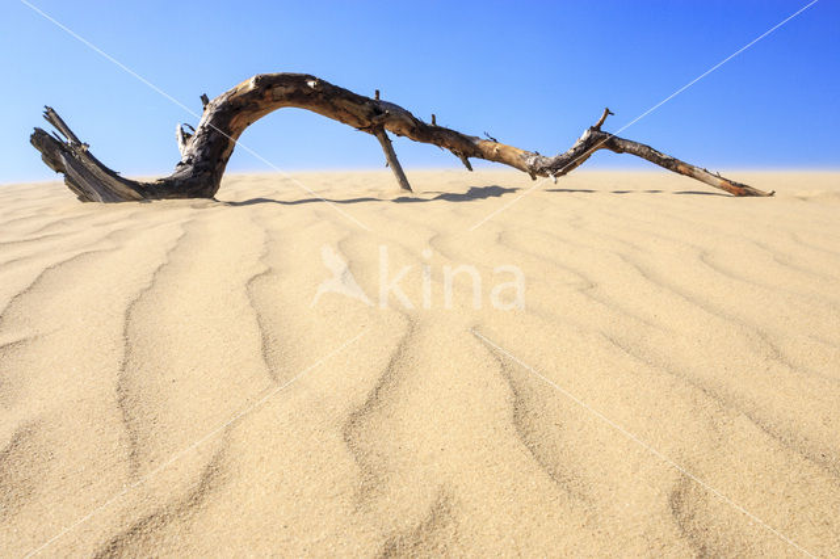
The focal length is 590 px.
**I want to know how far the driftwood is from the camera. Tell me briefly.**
That's 1694 mm.

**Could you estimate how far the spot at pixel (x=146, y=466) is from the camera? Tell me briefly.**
The spot at pixel (x=146, y=466) sits about 594 mm away.

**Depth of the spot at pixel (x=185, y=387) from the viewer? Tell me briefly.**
675 mm.

